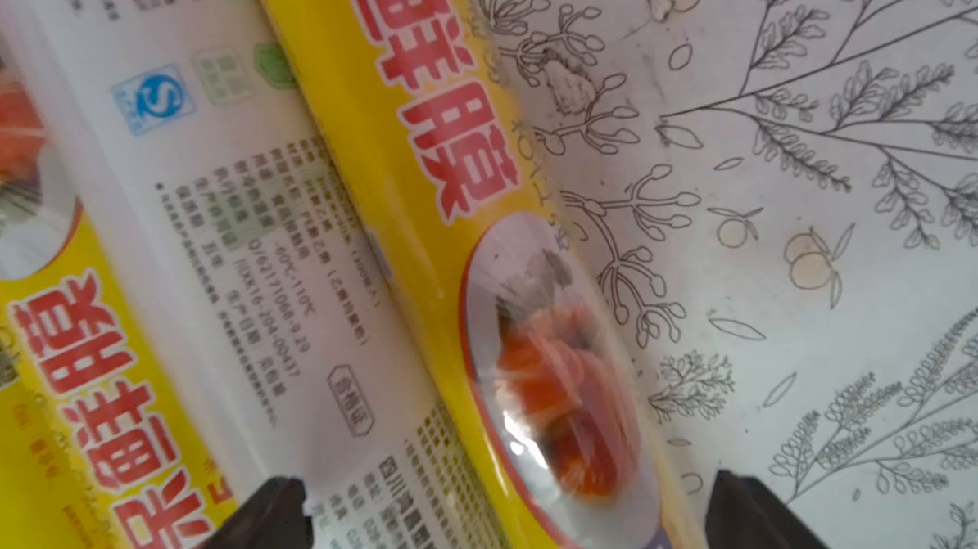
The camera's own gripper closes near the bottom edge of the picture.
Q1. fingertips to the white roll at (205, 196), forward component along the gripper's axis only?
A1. 2.9 cm

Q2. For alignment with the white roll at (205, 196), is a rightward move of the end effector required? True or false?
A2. false

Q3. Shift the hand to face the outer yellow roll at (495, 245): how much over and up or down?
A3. left 0.3 cm / up 3.4 cm

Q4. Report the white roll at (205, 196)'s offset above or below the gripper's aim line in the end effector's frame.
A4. up 4.3 cm

